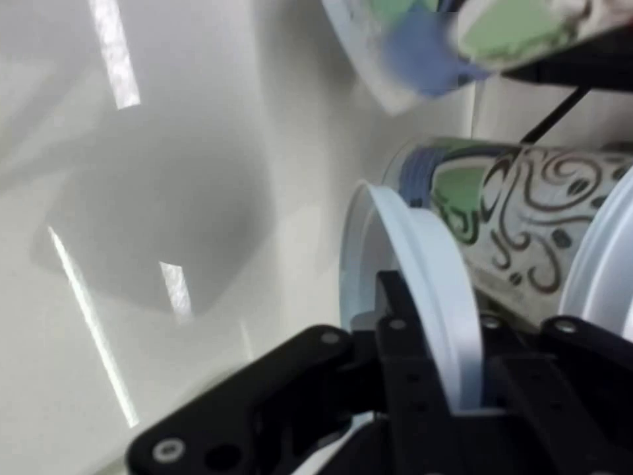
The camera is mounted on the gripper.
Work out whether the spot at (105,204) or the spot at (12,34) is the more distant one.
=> My answer is the spot at (105,204).
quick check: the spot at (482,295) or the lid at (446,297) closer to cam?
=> The lid at (446,297), I think.
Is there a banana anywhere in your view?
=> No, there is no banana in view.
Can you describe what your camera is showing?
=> A black gripper is at a white plastic lid, with cups printed in blue, green and brown swirls nearby and a glossy pale surface reflecting light.
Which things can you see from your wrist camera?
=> I can see patterned paper cups, white plastic lids, a black gripper, a dark cable and a shiny pale surface.
